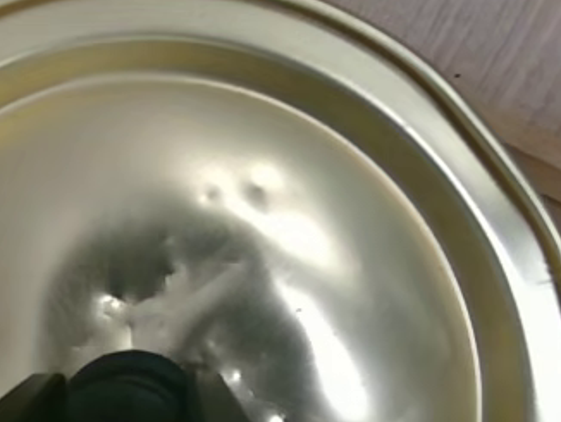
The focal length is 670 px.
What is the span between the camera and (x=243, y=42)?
0.130 metres

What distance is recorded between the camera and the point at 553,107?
209 mm

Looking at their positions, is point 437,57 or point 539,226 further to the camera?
point 437,57

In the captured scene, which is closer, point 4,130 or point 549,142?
point 4,130

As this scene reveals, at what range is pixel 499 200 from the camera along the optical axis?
13.1 cm

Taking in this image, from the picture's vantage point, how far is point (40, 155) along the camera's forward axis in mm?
135

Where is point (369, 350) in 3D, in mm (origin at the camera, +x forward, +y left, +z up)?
(136, -17, -28)

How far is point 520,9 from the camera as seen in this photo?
0.691ft

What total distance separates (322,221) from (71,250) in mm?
52

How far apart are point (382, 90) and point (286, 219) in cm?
3.1

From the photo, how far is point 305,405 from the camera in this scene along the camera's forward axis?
0.444ft

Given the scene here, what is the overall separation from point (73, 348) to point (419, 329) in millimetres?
70

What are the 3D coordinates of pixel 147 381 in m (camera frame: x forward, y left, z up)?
(0.116, 0.024, -0.030)

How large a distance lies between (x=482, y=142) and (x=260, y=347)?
2.28 inches

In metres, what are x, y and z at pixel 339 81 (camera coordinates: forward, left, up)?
(0.131, -0.011, 0.025)

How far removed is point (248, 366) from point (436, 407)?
3.8cm

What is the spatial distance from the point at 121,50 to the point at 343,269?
6.2cm

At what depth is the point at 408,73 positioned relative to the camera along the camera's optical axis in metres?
0.130

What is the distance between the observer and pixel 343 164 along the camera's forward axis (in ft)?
0.449

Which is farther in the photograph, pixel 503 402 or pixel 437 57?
pixel 437 57

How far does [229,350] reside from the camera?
135mm
